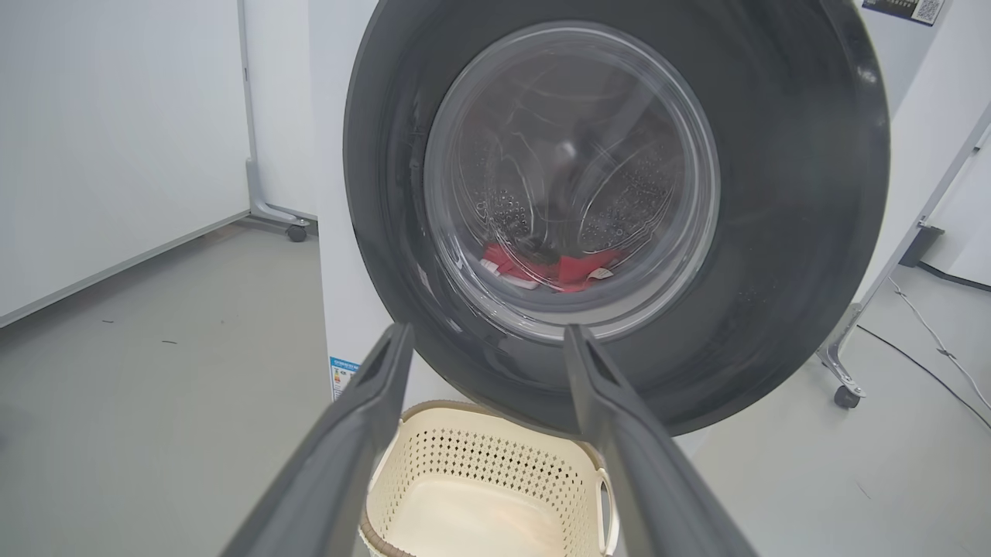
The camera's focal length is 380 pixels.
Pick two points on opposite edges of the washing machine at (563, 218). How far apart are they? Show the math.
True span ≈ 51.2 cm
Endpoints: (320, 218), (881, 218)
Span in pixels = 881 - 320 = 561 px
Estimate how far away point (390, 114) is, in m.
0.38
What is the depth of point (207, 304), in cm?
81.7
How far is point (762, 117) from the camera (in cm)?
28.9
